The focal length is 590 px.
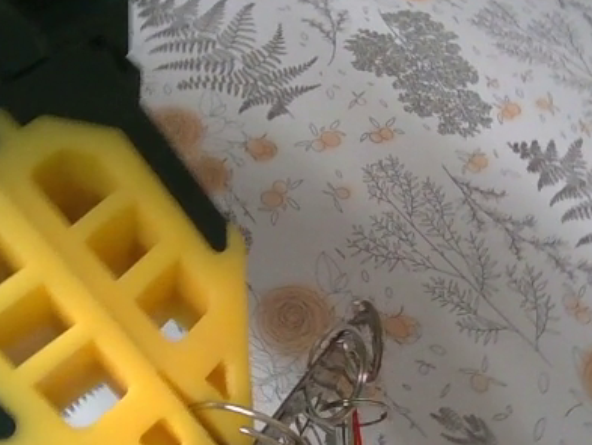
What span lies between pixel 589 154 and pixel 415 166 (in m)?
0.12

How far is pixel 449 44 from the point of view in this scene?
1.454 feet

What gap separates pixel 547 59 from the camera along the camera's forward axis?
444mm

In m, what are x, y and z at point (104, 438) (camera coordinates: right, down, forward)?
(-0.028, 0.032, 0.085)

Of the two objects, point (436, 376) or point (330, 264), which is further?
point (330, 264)

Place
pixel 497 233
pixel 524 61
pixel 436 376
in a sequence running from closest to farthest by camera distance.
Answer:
pixel 436 376
pixel 497 233
pixel 524 61

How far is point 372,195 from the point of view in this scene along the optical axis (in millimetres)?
353

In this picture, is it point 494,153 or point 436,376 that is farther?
point 494,153

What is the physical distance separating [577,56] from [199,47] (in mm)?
281

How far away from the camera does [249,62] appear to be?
0.41 m

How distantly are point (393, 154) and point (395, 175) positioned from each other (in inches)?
0.68

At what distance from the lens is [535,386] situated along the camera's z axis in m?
0.29

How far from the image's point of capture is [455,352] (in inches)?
11.69

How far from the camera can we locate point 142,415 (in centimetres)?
8.8

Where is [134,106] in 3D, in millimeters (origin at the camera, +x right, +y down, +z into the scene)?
(-26, -18, 96)

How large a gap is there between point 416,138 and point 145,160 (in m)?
0.31

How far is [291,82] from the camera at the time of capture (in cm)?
40.4
